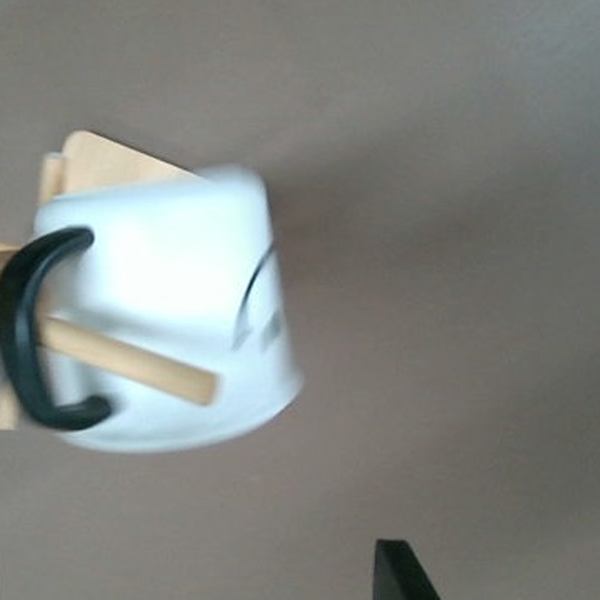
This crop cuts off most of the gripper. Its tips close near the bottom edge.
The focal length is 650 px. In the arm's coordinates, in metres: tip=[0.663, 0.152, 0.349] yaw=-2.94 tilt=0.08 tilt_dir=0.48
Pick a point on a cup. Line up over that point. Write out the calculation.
Cup: pixel (177, 299)
Where the gripper would land: (247, 359)
Gap right in the picture: about -0.010 m
Gap up in the picture: about 0.066 m
Picture right, in the arm's axes = (cos(yaw), sin(yaw)) = (cos(-2.94), sin(-2.94)) = (-0.980, -0.200)
Picture up, in the arm's axes = (-sin(yaw), cos(yaw)) = (0.200, -0.980)
Move = gap right * picture right + gap up * picture up = -0.010 * (-0.980, -0.200) + 0.066 * (0.200, -0.980) = (0.023, -0.063) m
New position = tip + move = (0.663, 0.152) + (0.023, -0.063) = (0.686, 0.089) m
Distance to move = sqrt(0.023^2 + (-0.063)^2) = 0.067 m
Already lined up (within 0.02 m)? 0.067 >= 0.02, so no
